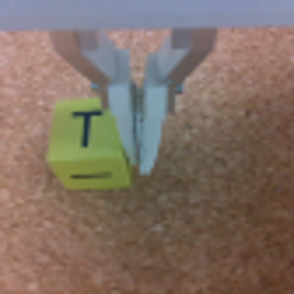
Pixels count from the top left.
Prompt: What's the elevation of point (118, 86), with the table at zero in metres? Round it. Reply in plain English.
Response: Its height is 0.02m.

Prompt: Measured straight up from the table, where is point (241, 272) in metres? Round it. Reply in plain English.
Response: It's 0.00m up.

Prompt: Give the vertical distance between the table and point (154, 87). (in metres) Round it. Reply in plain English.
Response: It's 0.02m up.

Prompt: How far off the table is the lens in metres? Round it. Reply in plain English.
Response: It's 0.18m up.

